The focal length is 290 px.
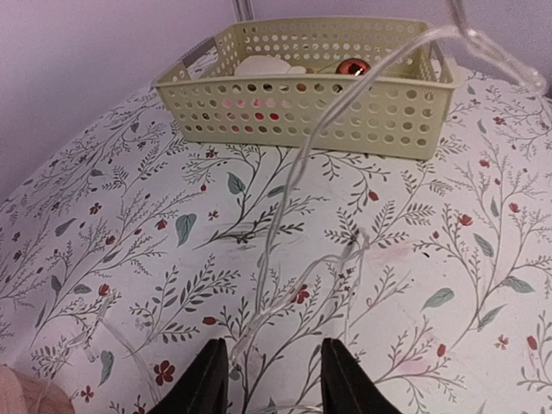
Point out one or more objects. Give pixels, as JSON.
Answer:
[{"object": "light string", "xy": [304, 155]}]

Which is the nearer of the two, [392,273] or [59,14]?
[392,273]

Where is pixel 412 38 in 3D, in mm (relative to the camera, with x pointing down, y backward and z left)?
(-220, -321, -186)

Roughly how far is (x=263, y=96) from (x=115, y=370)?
0.815 feet

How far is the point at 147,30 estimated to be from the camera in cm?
47.4

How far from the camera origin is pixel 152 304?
19.7 centimetres

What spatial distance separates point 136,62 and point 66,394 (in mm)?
549

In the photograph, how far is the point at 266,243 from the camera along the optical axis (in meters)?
0.22

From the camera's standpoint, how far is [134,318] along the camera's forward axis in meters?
0.19

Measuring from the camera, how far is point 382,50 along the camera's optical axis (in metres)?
0.35

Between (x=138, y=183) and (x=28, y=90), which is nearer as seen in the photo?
(x=138, y=183)

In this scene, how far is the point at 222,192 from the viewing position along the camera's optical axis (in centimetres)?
26.3

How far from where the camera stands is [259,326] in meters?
0.18

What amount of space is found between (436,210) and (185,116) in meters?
0.26

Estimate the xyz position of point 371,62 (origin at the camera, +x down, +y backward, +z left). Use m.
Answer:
(-0.198, -0.367, -0.138)

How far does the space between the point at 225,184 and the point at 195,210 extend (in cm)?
3.8

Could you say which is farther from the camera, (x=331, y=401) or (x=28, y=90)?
(x=28, y=90)

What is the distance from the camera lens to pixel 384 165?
0.25 metres
